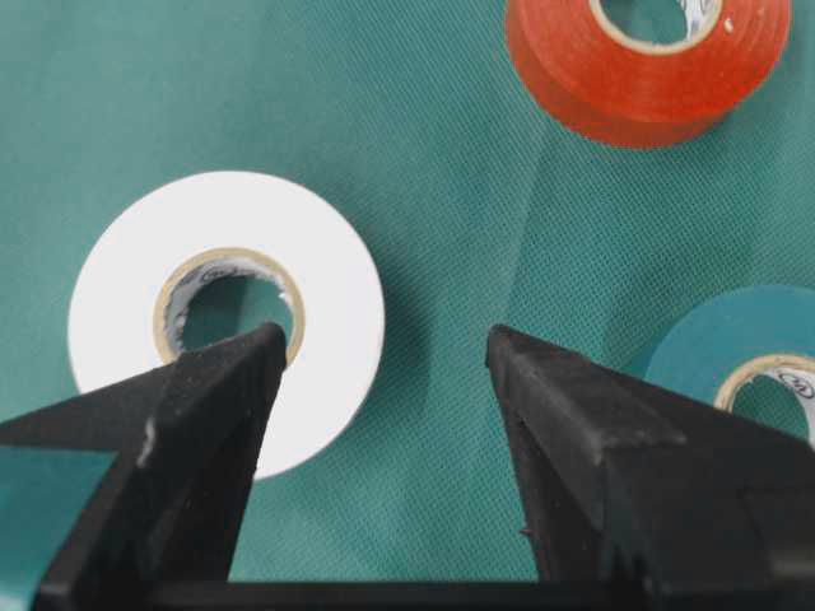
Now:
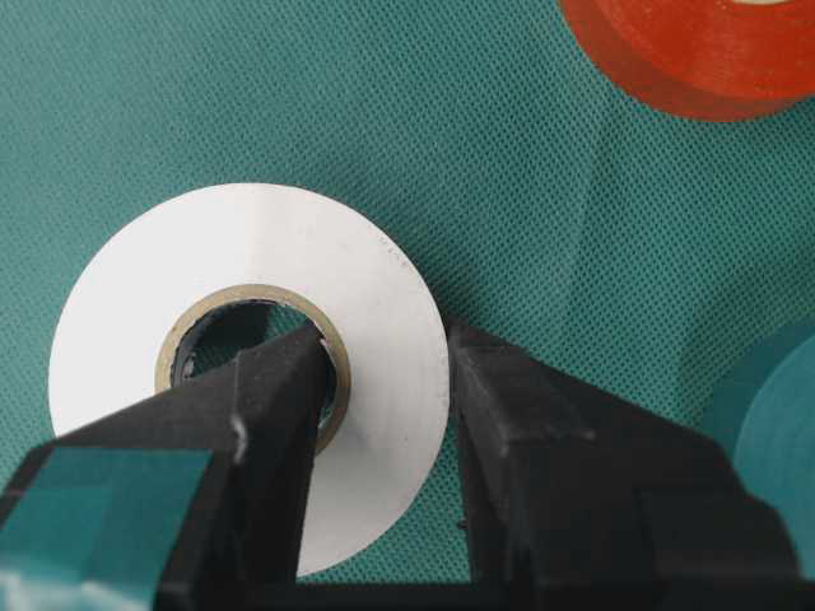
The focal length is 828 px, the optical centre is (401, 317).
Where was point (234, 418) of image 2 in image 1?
on the gripper
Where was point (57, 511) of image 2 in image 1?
on the gripper
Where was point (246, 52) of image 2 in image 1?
[270, 87]
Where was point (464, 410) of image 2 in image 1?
on the gripper
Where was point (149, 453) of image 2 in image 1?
on the gripper
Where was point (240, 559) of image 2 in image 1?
on the gripper
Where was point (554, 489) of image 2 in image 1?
on the gripper
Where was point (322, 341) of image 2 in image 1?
moved
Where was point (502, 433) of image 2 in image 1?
on the gripper
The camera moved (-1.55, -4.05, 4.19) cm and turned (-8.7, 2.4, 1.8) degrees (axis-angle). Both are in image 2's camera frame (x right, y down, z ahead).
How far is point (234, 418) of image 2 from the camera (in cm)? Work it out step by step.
In image 1: it moves with the camera, so can't triangulate
Depth: about 9.9 cm
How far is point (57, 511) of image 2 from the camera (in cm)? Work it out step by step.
In image 1: it moves with the camera, so can't triangulate
Depth: about 7.8 cm
